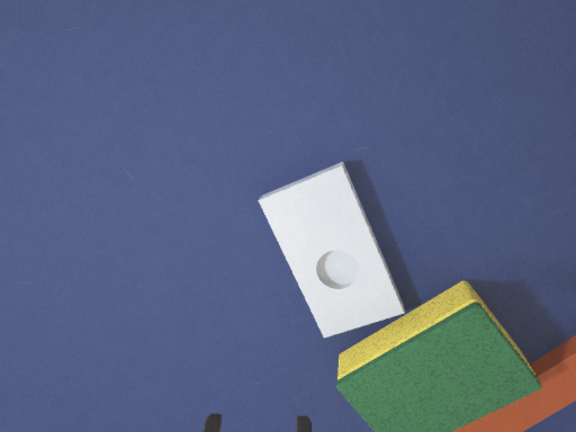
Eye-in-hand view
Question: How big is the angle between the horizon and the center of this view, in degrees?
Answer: 71

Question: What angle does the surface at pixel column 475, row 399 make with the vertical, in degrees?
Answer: 90

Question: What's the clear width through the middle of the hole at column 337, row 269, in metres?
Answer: 0.02

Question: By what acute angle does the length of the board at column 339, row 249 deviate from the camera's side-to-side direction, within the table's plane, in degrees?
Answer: 65

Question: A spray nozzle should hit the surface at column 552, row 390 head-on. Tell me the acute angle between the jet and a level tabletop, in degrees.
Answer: 90

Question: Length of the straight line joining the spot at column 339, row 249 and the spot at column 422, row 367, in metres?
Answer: 0.07

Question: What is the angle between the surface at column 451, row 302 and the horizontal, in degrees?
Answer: 90

